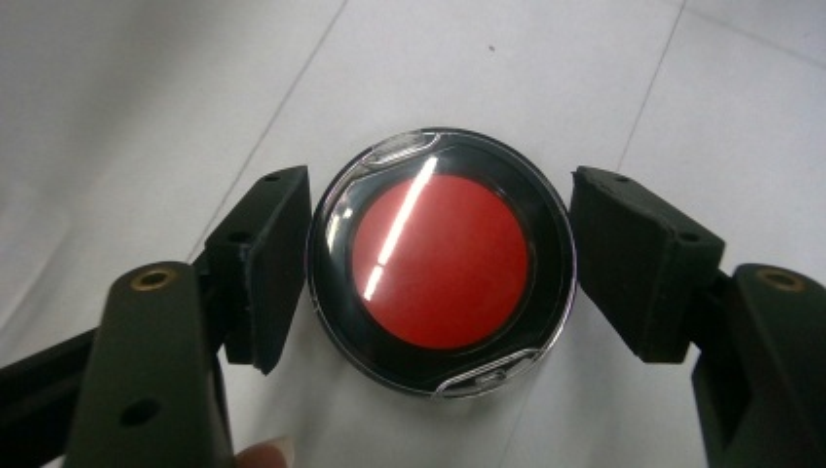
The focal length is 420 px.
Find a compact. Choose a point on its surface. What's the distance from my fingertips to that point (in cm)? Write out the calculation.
Where the fingertips would meet: pixel (431, 215), depth ≈ 10.8 cm
Compact: pixel (443, 256), depth ≈ 8.9 cm
Ahead = object depth - fingertip depth = 8.9 - 10.8 = -1.9 cm
Right of the fingertips ≈ 0.2 cm
Down from the fingertips ≈ 0.9 cm
Straight-line distance = √(ahead² + right² + down²) = √((-1.9)² + 0.2² + 0.9²) = 2.1 cm
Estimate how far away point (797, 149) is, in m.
0.123
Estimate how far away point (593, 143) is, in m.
0.121
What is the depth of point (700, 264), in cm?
7.0
